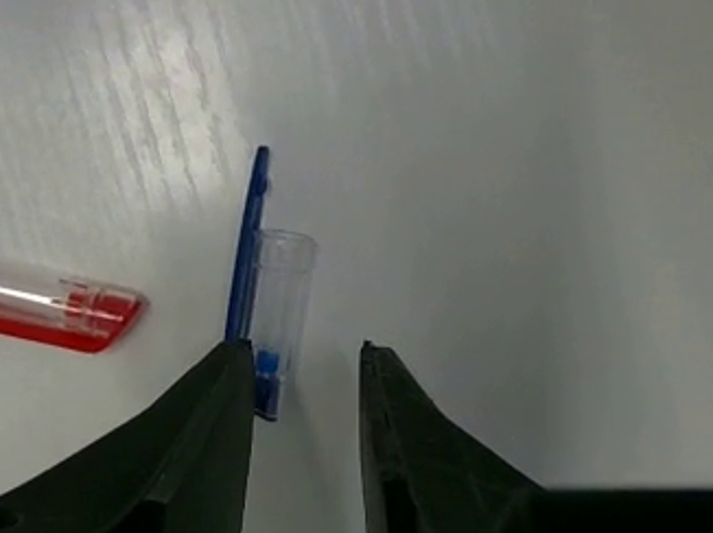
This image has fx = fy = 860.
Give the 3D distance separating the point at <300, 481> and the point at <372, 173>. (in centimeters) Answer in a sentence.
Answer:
The point at <300, 481> and the point at <372, 173> are 6.2 centimeters apart.
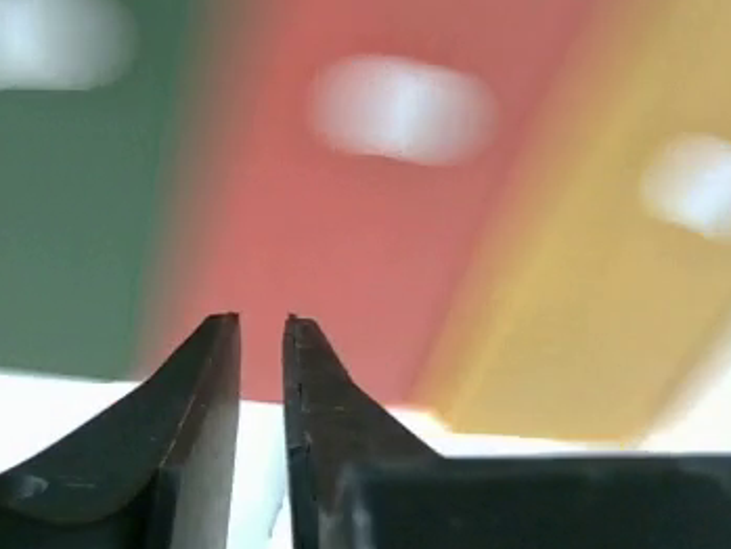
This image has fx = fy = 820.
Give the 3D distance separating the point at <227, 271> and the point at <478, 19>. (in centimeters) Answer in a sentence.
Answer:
The point at <227, 271> and the point at <478, 19> are 8.0 centimeters apart.
